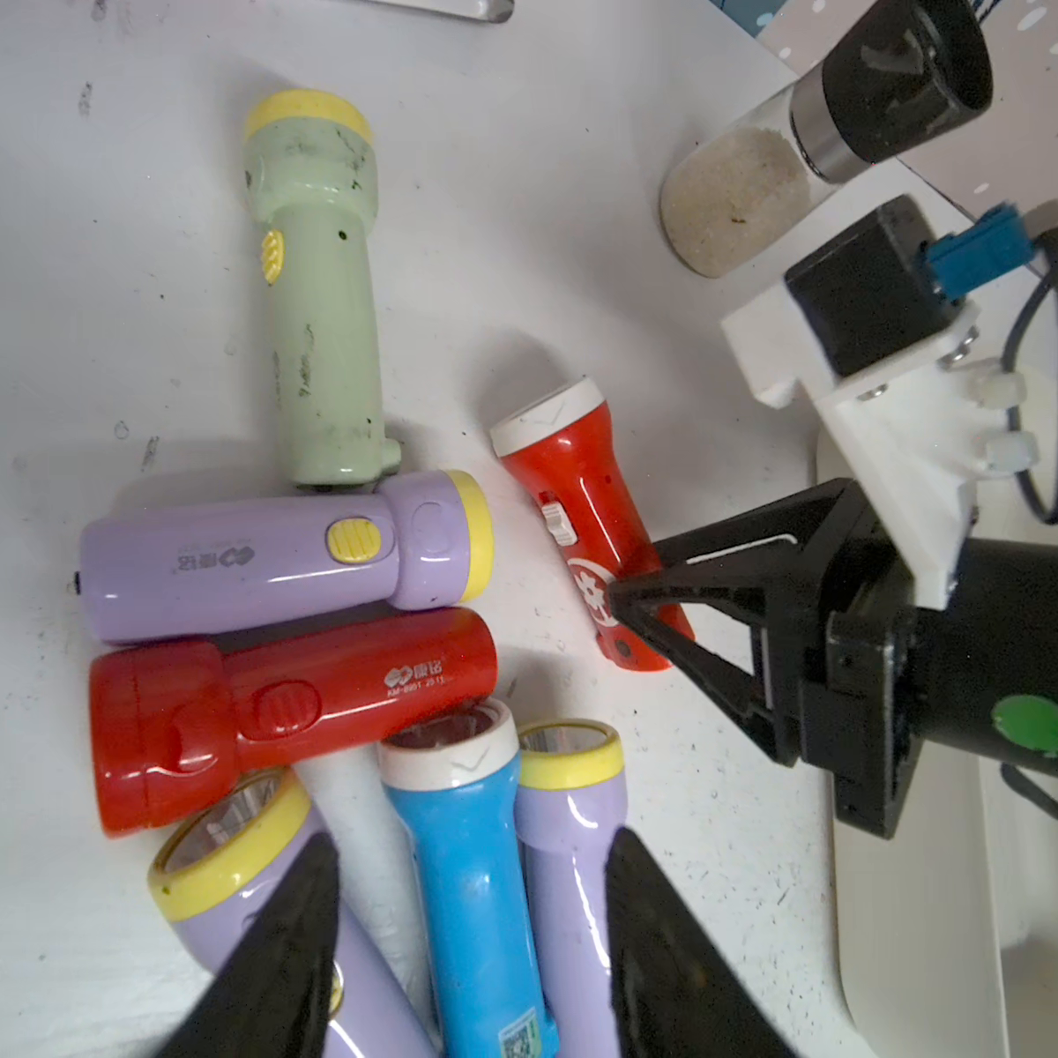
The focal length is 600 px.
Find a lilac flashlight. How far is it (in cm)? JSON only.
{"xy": [569, 809], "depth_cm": 20.4}
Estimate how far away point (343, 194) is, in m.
0.197
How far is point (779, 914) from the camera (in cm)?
29.6
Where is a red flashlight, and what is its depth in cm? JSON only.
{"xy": [199, 718], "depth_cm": 15.4}
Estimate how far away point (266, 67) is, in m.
0.235
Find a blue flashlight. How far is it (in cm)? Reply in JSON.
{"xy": [451, 762], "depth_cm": 18.1}
